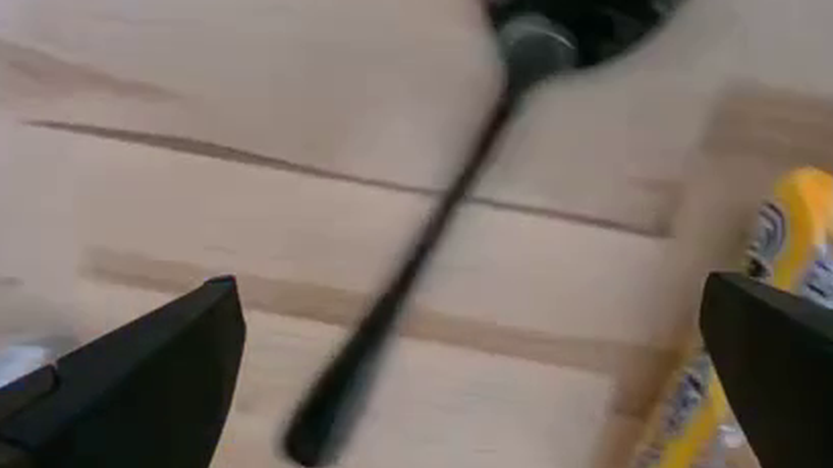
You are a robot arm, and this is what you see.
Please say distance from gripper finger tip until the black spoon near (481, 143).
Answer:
66 millimetres.
